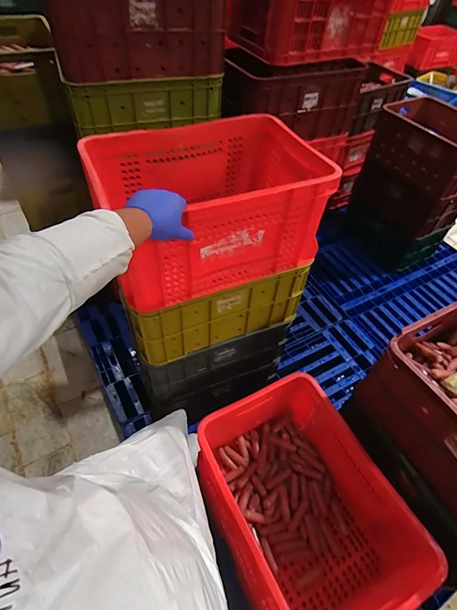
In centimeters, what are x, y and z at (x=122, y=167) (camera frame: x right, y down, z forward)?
(-26.9, -34.8, 87.1)

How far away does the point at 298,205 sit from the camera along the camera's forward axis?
773 millimetres

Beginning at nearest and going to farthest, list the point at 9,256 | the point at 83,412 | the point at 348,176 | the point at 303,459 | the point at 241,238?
the point at 9,256 < the point at 241,238 < the point at 303,459 < the point at 83,412 < the point at 348,176

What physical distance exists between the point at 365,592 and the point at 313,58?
1622 mm

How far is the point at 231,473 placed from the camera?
988mm

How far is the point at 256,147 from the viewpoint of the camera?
3.220ft

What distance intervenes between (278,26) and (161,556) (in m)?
1.43

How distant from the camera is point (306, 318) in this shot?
1764mm

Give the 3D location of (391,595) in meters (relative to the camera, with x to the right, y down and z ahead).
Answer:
(0.332, 0.592, 0.702)

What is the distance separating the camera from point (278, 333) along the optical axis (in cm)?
111.5

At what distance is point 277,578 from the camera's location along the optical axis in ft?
2.84

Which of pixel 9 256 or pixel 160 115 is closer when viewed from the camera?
pixel 9 256

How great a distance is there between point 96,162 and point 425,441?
1041 mm

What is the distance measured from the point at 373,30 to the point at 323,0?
0.27 meters

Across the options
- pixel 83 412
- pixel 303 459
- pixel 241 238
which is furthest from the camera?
pixel 83 412

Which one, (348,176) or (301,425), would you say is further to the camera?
(348,176)

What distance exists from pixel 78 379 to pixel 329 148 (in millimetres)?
1532

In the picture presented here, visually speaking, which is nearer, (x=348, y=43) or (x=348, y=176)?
(x=348, y=43)

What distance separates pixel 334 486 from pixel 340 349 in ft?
2.48

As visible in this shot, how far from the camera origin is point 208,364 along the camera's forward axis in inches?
42.68

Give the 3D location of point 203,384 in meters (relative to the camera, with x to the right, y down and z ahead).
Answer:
(-0.084, 0.265, 1.149)

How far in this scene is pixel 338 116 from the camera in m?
1.37

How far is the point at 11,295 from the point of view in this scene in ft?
1.02
